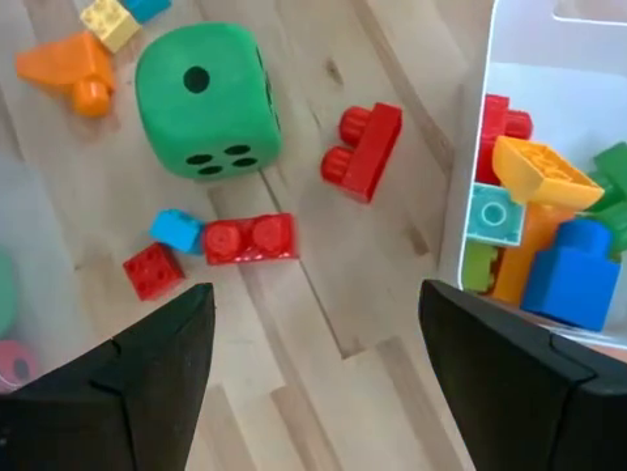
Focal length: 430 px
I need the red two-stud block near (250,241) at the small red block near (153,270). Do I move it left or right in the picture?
left
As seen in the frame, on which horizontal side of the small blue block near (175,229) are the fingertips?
right
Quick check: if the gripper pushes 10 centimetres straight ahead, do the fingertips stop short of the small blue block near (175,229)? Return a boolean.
true
